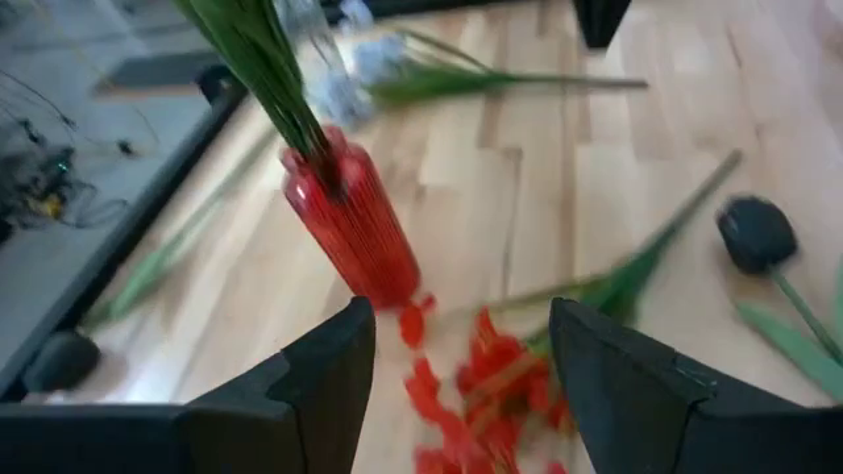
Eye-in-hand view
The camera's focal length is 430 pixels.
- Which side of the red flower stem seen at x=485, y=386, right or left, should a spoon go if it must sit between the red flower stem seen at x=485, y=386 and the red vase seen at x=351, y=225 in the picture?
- left
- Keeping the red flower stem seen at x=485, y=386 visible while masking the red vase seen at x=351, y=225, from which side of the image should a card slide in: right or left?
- left
